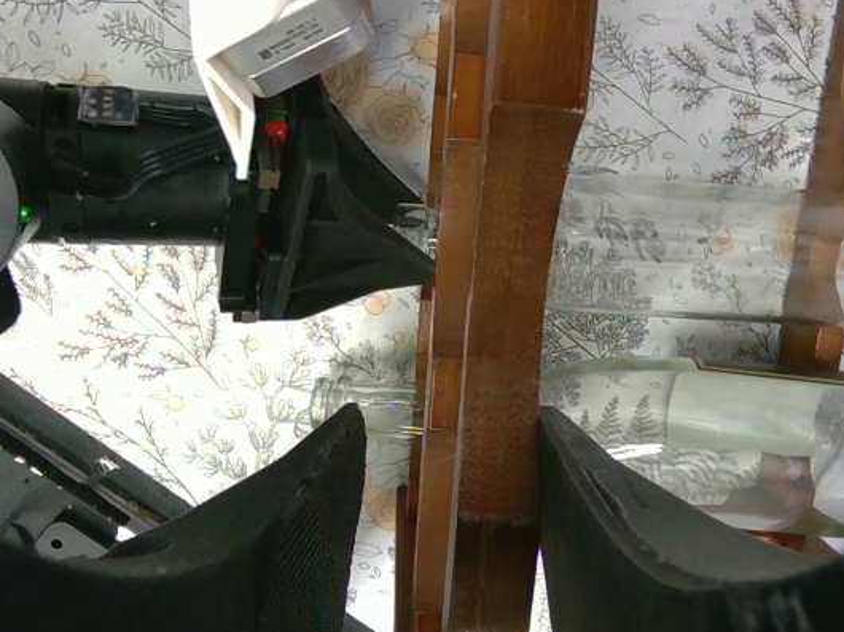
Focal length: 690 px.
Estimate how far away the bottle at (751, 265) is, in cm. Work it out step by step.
True size ≈ 7.3 cm
Edge pixels: (748, 318), (757, 188)
Size in pixels = √((757 − 748)² + (318 − 188)²) = 130 px
Depth = focal length × true size / size in pixels = 690 × 7.3 / 130 = 38.7 cm
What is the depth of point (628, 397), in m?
0.373
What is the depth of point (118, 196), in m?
0.237
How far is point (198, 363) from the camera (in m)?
0.378
